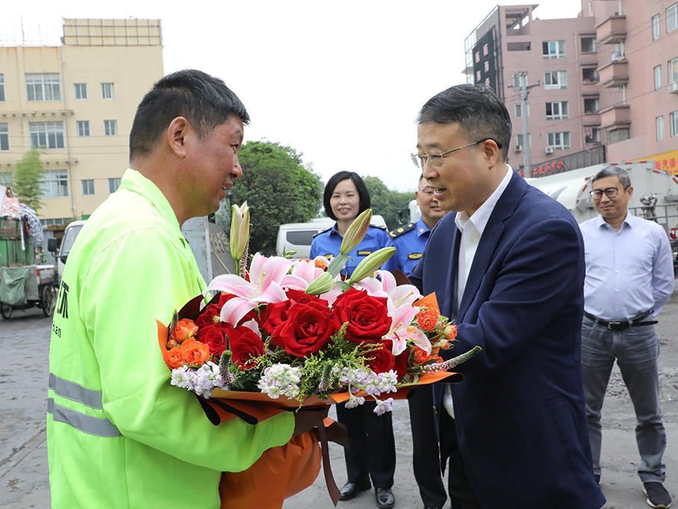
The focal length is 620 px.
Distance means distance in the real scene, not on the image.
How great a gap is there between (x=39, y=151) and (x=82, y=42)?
307 inches

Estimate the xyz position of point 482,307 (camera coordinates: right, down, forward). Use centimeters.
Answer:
(46, 17, 199)

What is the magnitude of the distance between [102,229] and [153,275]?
22 centimetres

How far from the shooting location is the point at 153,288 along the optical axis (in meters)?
1.38

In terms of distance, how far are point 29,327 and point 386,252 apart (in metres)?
14.2

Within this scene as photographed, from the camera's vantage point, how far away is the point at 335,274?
61.9 inches

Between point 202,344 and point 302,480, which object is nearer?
point 202,344

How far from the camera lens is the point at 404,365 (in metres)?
1.46

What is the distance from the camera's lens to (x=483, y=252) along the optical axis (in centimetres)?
216

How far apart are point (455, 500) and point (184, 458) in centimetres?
198

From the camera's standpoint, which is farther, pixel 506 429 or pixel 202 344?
pixel 506 429

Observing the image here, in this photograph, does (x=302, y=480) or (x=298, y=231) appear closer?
(x=302, y=480)

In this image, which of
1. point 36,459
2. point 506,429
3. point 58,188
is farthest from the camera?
point 58,188

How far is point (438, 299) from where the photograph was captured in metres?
2.42

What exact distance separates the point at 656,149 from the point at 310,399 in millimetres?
31915

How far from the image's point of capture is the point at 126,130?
40156mm

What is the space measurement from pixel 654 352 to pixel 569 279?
97.5 inches

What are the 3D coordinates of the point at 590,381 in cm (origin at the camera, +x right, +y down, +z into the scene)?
(168, 85, 417)

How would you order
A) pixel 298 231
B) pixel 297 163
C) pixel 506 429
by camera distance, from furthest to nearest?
pixel 297 163
pixel 298 231
pixel 506 429

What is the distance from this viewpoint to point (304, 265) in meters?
1.55

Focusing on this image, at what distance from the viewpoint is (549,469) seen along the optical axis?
2.00 metres

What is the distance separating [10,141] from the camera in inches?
1559

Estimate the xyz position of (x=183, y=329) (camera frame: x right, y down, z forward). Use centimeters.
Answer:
(-33, 16, 133)
